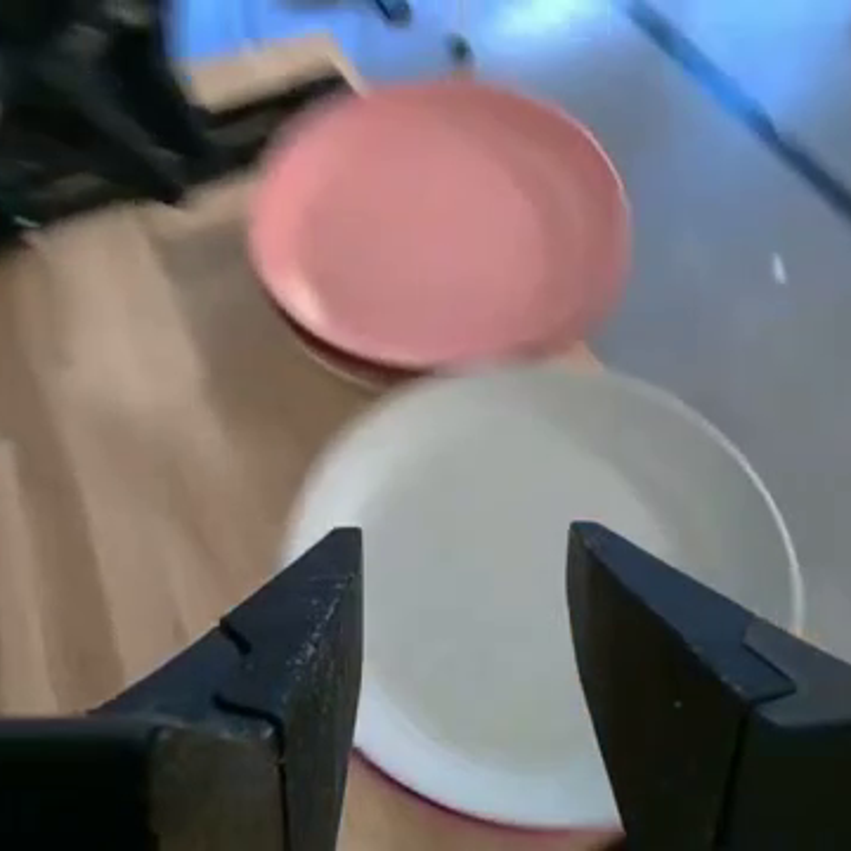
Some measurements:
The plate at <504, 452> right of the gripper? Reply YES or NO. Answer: YES
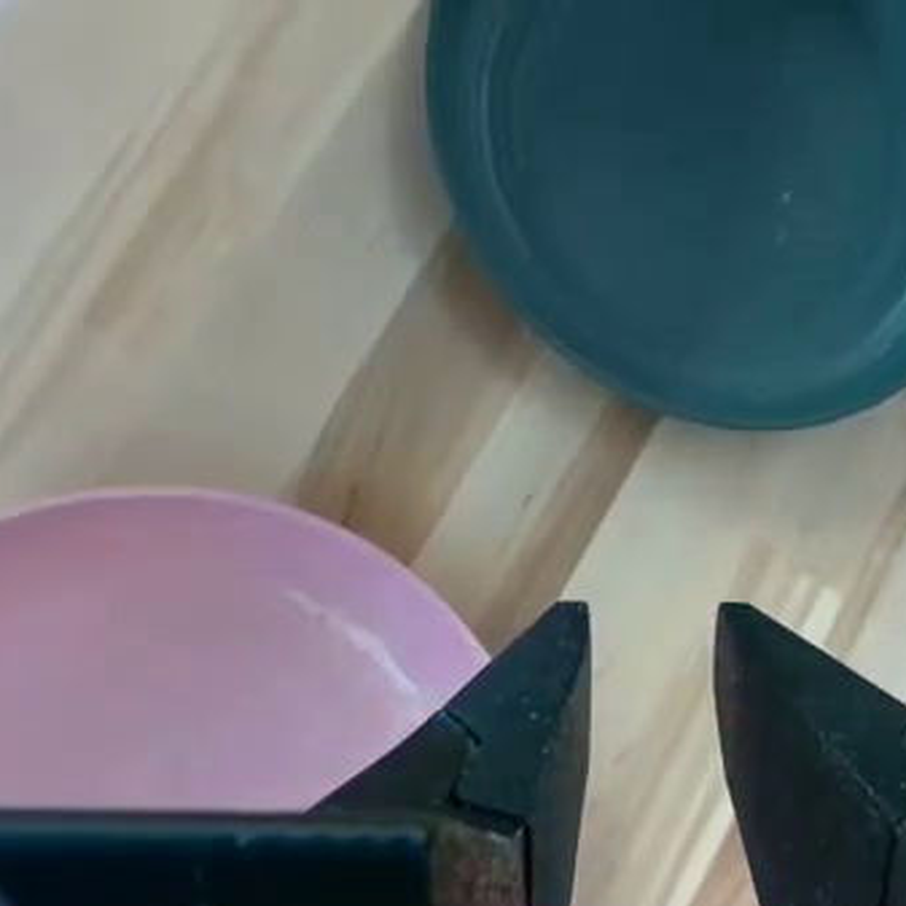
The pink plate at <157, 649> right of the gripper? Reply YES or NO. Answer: NO
